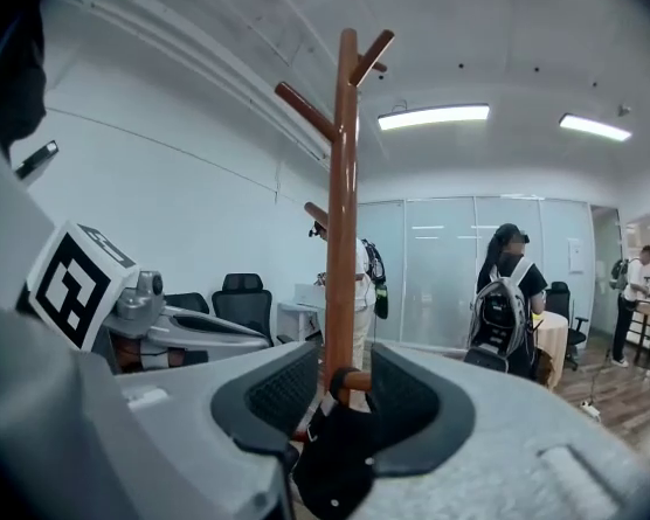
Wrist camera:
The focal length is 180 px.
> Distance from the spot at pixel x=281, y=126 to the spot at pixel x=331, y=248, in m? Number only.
2.10
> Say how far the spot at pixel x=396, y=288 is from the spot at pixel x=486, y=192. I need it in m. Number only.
1.99
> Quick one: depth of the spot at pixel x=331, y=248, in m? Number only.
0.18
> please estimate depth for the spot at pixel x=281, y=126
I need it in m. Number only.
1.63
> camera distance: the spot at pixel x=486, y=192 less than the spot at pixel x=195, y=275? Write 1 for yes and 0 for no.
0
